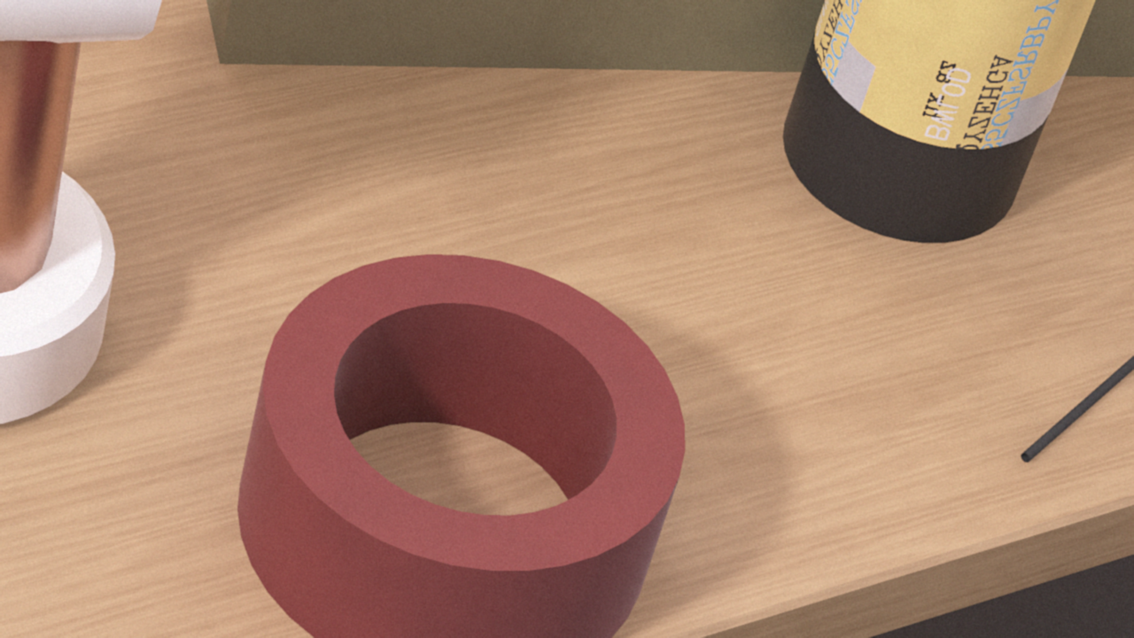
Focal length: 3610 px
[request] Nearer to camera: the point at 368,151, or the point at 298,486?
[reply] The point at 298,486.
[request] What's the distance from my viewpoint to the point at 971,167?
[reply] 108.6 centimetres.
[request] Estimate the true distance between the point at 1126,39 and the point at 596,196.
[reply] 19.8 centimetres.
